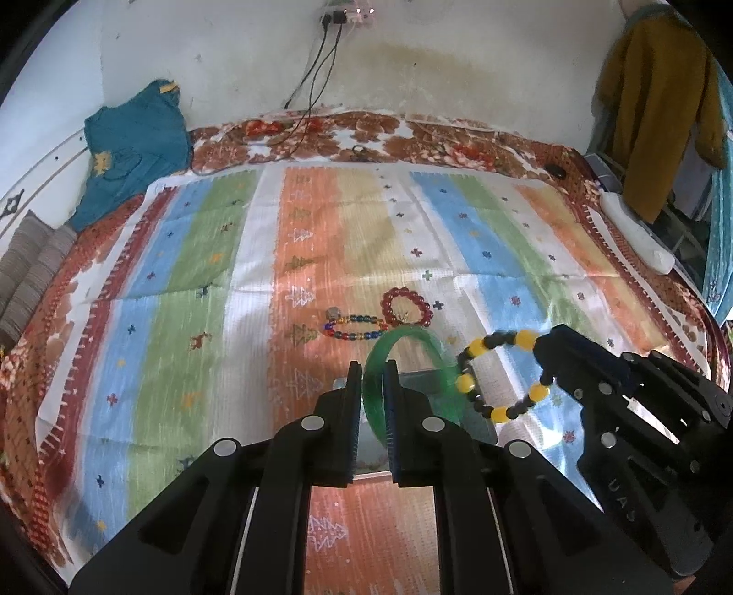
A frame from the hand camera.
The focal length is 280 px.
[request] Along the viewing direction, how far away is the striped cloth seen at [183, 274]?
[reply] About 0.370 m
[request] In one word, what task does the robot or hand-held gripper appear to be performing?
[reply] Organizing
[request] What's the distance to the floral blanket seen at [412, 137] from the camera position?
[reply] About 0.773 m
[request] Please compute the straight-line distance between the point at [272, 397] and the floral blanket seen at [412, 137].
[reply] About 0.829 m
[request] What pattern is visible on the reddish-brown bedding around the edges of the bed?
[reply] A floral pattern
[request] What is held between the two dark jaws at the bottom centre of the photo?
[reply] The jaws are holding a green ring that resembles a bangle.
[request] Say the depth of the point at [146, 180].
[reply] About 0.526 m
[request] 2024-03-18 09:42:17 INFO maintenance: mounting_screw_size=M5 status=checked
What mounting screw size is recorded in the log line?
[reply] The recorded mounting screw size is M5.
